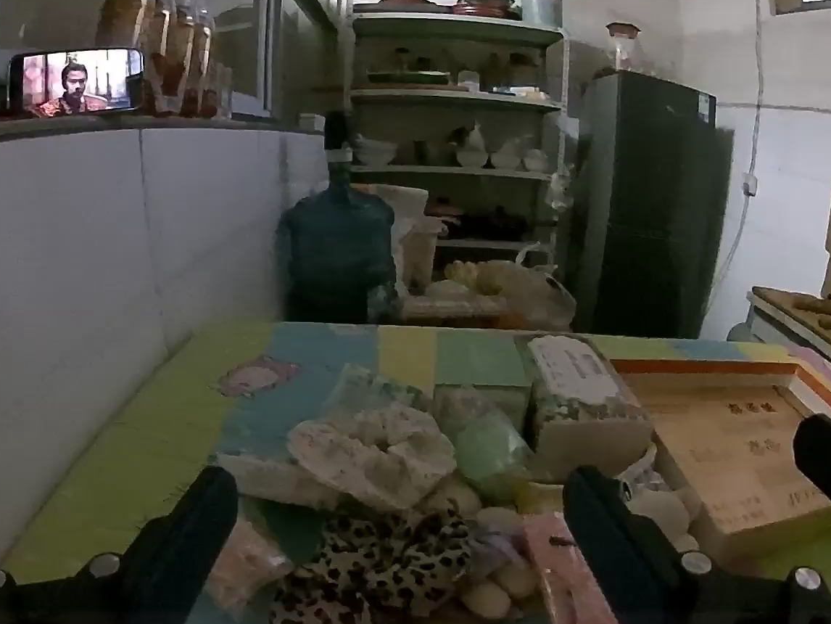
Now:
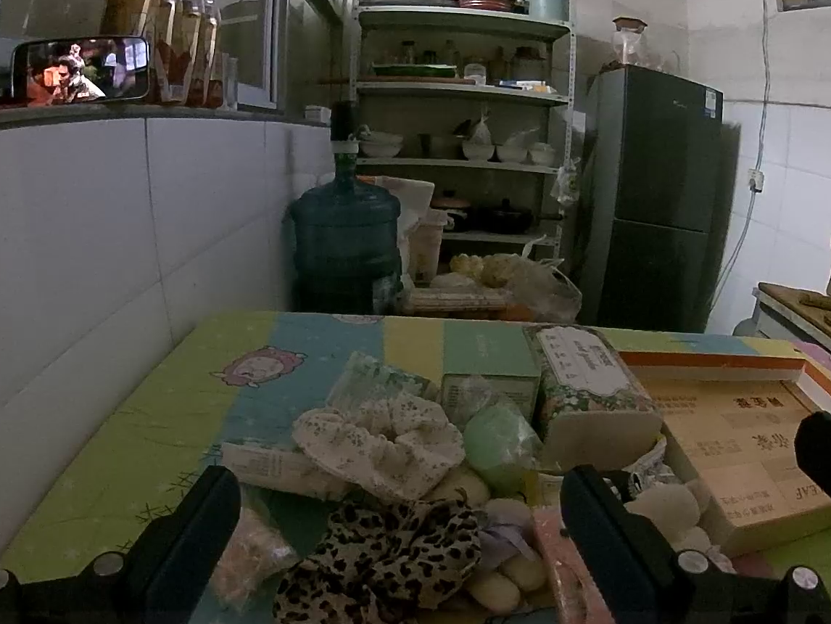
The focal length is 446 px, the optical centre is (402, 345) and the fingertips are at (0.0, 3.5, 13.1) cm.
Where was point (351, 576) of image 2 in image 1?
[344, 584]
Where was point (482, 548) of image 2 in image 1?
[473, 556]
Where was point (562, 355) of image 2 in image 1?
[553, 364]
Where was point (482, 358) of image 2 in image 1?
[474, 368]
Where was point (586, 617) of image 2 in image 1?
out of view
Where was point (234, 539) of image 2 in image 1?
[231, 546]
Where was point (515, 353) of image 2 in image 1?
[507, 363]
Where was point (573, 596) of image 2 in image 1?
[563, 603]
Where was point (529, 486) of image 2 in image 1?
[520, 495]
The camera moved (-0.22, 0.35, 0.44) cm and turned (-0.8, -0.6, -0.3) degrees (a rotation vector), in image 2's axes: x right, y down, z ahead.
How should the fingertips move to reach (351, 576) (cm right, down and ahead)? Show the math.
Match in image 1: (344, 584)
Lens distortion: too large to triangulate
Estimated depth ≈ 18.6 cm
Right of the camera ≈ -2.4 cm
Down from the camera ≈ 10.7 cm
Offset = (right, down, depth) − fingertips = (-2.4, 10.7, 18.6) − (0.0, 3.5, 13.1) = (-2.4, 7.2, 5.5) cm
Would closing now pinch that exact spot? no
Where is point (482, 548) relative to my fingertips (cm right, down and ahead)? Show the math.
Match in image 1: (473, 556)
Lens distortion: too large to triangulate
Estimated depth ≈ 19.7 cm
Right of the camera ≈ 3.9 cm
Down from the camera ≈ 9.8 cm
Offset = (right, down, depth) − fingertips = (3.9, 9.8, 19.7) − (0.0, 3.5, 13.1) = (3.9, 6.3, 6.6) cm
Would closing now pinch that exact spot? no
